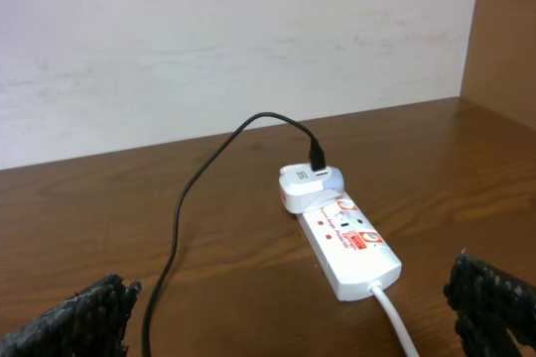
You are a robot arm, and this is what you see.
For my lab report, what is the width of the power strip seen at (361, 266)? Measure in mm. 67 mm
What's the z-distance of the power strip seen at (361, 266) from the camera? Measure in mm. 286 mm
